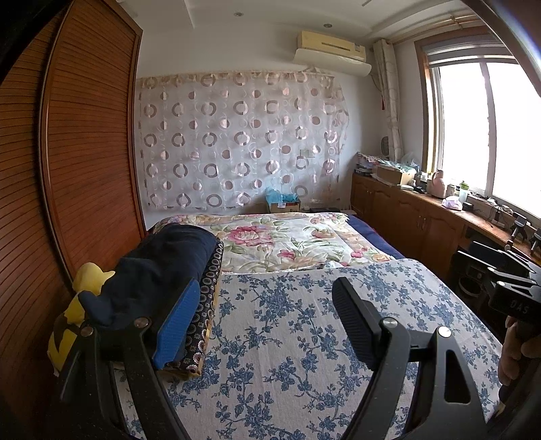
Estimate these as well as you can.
- Between the surface at [137, 80] and the surface at [306, 293], what's the distance, in centimetres?
- 240.0 cm
- The surface at [130, 116] to the surface at [133, 233], how far, in centimetres?
- 68.8 cm
- Quick one: depth of the surface at [330, 357], in centimetres?
- 24.2 cm
- How much distance separates the camera from the surface at [137, 80], in centimetres?
- 143.6 cm
